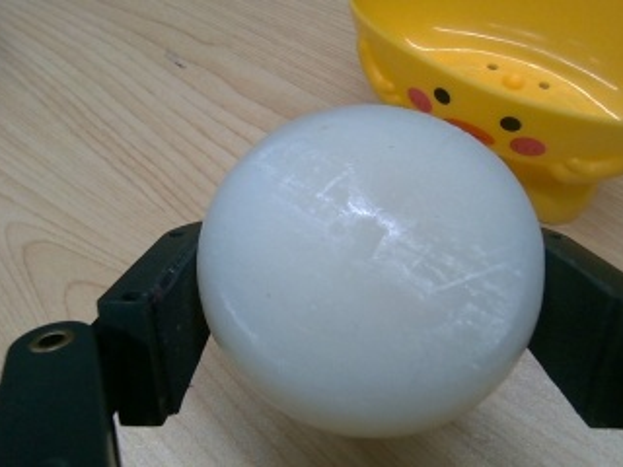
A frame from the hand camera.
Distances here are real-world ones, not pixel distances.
The segment joining pixel [409, 380] and pixel [86, 355] has a length of 5 cm.
Of pixel [8, 178] and pixel [199, 341], the one in front from the camera's view is pixel [199, 341].
Relative to the camera, pixel [409, 380] sits at a depth of 7 cm.
In camera coordinates, pixel [442, 325] has a depth of 7 cm.
The distance from pixel [199, 341] to pixel [8, 178] is 16 cm.
The distance from the camera to pixel [304, 211] is 7 cm.
The distance from the camera to pixel [86, 355] is 6 cm.
